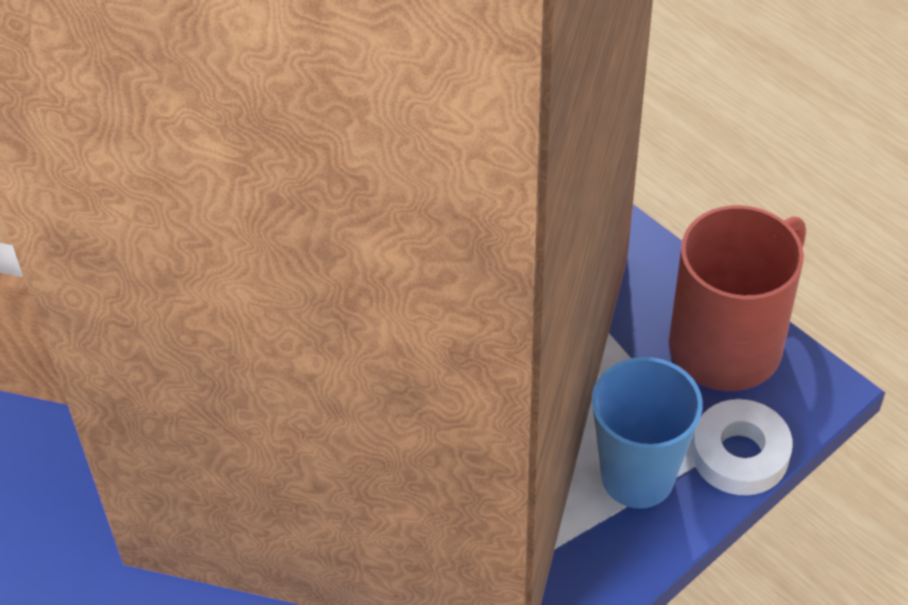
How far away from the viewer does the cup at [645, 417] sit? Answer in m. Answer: about 1.22 m
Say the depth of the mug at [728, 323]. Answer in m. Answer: about 1.22 m
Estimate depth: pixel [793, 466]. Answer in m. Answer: about 1.24 m
